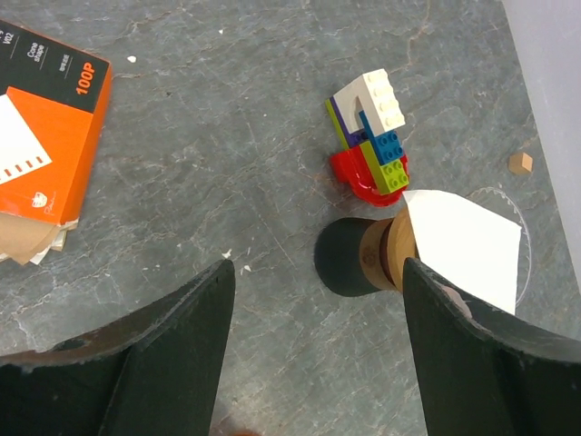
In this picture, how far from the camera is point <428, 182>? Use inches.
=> 20.7 in
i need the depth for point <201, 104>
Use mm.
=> 400 mm
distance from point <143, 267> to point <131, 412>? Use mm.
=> 306 mm
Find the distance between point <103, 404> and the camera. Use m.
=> 0.063 m
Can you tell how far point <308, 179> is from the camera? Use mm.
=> 444 mm
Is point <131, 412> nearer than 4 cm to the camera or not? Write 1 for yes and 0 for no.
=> 0
